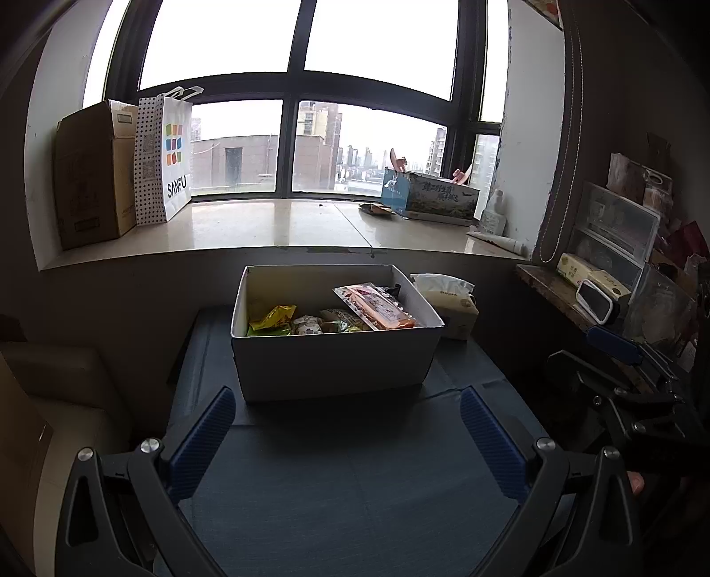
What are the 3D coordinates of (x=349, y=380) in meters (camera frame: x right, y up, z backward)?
(-0.001, -0.105, -0.385)

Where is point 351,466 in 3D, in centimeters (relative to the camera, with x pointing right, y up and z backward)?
(0.1, -19.8, -30.1)

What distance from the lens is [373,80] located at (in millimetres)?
787

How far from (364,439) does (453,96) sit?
129.5 cm

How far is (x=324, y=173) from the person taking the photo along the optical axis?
100.9 centimetres

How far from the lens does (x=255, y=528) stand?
0.694 feet

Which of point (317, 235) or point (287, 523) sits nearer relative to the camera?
point (287, 523)

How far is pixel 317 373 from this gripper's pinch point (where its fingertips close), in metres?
0.242

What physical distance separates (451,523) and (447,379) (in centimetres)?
25.6

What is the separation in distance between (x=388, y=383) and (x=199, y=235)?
0.528 m

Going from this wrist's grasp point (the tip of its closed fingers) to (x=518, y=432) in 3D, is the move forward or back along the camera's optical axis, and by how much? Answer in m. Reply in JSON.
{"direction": "back", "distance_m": 0.056}

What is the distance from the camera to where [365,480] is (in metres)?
0.286

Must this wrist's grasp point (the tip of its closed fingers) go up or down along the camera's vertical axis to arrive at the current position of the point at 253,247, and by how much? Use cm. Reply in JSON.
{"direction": "up", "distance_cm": 15.7}

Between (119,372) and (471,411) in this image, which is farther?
(119,372)

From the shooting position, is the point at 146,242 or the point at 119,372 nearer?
the point at 146,242

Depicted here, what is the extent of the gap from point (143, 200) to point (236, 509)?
810 millimetres

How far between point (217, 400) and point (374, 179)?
3.753 feet

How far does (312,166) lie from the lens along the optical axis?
0.979 m

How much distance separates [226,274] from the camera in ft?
1.744

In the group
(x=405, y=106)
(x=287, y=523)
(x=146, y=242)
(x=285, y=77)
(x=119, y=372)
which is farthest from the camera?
(x=405, y=106)

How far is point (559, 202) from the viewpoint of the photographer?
0.615 meters

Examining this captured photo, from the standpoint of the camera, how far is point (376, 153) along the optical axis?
1.008 metres

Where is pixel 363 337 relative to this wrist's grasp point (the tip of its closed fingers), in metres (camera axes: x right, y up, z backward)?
(0.017, -0.002, -0.215)

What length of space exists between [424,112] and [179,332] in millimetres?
1186

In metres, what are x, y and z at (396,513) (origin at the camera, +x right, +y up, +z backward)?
(0.054, -0.239, -0.248)

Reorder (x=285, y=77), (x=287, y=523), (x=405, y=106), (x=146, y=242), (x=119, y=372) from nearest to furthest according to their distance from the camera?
(x=287, y=523), (x=146, y=242), (x=119, y=372), (x=285, y=77), (x=405, y=106)

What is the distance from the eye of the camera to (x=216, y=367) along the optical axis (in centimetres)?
40.9
